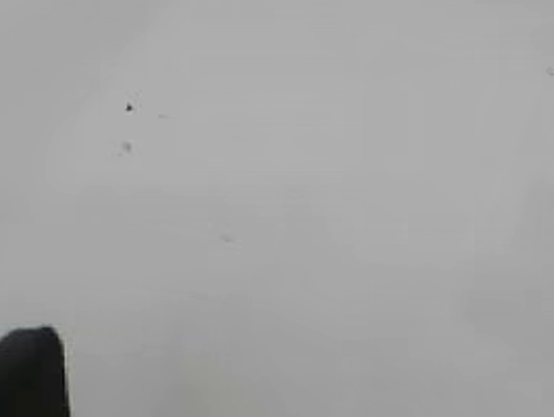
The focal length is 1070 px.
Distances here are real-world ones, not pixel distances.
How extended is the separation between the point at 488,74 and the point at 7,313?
0.20m

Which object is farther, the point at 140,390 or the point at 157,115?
the point at 157,115

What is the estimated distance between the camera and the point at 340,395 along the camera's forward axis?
0.36 meters

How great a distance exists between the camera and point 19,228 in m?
0.40

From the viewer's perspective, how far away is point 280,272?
1.253ft

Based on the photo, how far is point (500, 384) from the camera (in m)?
0.35

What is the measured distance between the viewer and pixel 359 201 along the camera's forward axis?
1.299ft

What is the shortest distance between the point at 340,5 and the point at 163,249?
0.442ft

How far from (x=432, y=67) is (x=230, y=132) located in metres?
0.09

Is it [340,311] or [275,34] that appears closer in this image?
[340,311]

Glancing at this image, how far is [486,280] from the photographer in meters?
0.38

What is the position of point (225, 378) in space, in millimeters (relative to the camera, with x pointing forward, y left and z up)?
(362, 17, -56)

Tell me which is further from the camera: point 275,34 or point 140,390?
point 275,34

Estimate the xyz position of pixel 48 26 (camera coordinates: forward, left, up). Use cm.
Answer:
(45.2, 9.4, 7.6)

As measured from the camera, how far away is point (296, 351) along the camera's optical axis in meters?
0.36

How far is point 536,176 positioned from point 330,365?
108 millimetres

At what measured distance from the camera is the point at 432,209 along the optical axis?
15.44 inches

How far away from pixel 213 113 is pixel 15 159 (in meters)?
0.08

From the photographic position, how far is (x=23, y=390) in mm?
110

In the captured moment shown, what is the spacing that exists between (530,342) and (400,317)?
44 millimetres

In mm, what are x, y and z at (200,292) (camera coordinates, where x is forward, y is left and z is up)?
(379, 26, -29)
